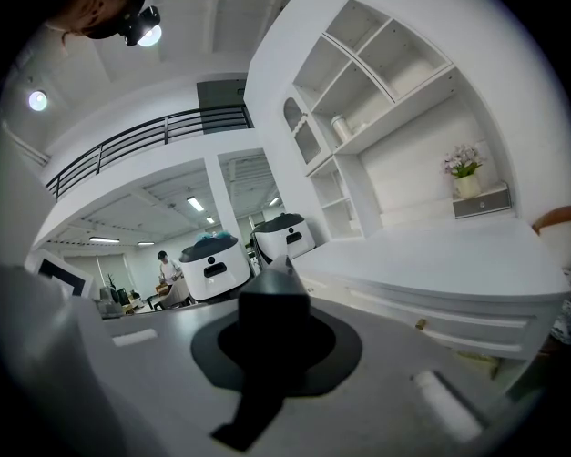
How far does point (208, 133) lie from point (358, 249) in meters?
2.857

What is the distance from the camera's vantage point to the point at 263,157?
280.4 cm

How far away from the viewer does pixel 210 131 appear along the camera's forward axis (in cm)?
199.4

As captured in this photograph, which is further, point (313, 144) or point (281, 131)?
point (281, 131)

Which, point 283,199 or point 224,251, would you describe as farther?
point 283,199

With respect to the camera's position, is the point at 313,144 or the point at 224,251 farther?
the point at 224,251

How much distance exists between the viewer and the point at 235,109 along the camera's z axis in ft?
7.198

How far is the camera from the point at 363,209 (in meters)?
0.723

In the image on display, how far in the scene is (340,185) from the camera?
3.381ft

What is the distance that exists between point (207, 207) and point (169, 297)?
3.324 m

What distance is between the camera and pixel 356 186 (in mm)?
726

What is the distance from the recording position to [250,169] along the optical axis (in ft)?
10.399

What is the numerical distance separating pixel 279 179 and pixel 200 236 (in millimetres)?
1422

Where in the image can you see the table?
[449,260]

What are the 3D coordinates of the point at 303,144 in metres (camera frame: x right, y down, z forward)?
(0.125, -0.573, 0.846)

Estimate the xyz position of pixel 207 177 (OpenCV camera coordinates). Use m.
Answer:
(-1.731, -1.120, 2.696)

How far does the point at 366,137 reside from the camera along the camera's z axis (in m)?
0.560

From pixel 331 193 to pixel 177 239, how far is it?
607.2 centimetres
